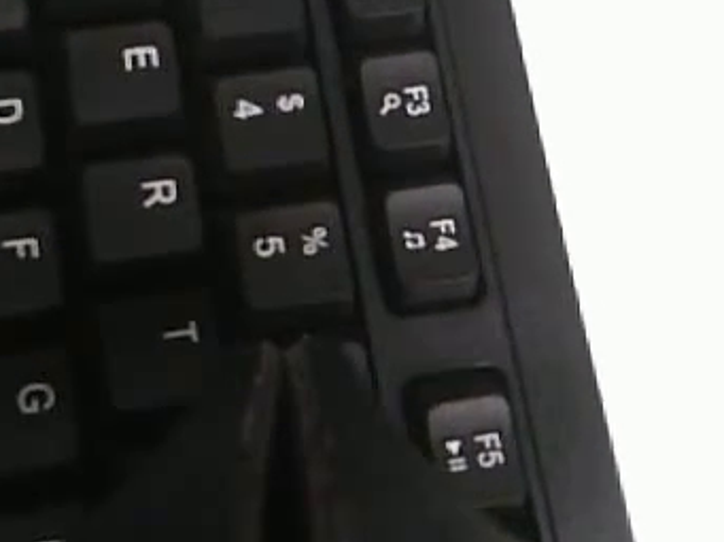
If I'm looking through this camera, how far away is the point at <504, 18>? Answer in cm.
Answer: The estimated depth of the point at <504, 18> from the camera is 15.1 centimeters.
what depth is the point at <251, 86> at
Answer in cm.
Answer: From where the picture was taken, the point at <251, 86> is about 14.1 centimeters away.
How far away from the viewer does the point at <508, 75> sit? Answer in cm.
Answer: The scene depth at the point at <508, 75> is 15.0 centimeters.
